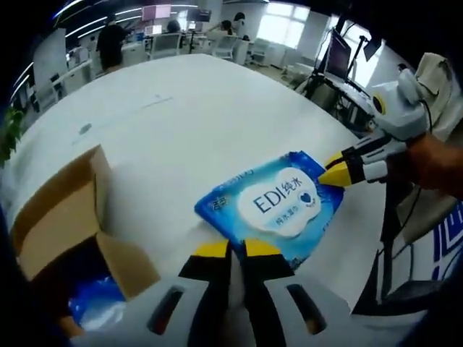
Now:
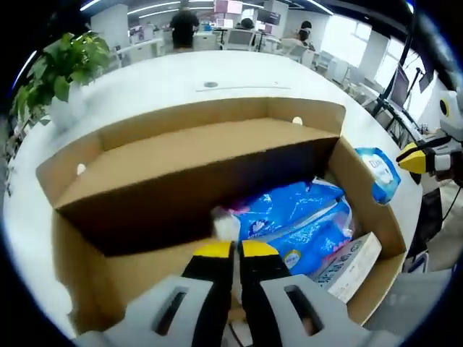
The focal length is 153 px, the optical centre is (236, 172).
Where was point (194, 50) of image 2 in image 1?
[121, 66]
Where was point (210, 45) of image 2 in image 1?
[140, 56]
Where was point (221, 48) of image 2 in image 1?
[148, 57]
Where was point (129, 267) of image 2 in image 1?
out of view
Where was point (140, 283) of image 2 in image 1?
out of view
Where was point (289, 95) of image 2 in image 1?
[164, 109]
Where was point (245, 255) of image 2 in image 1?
on the gripper
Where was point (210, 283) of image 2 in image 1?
on the gripper
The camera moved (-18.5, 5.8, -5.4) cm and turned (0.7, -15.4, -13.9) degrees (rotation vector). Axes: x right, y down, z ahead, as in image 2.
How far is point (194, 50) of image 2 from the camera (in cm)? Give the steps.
Same point in image 1: (121, 66)
Lens distortion: too large to triangulate
Depth by eye ≈ 196.3 cm
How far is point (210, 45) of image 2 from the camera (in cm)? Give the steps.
Same point in image 1: (140, 56)
Lens distortion: too large to triangulate
Depth by eye ≈ 198.0 cm
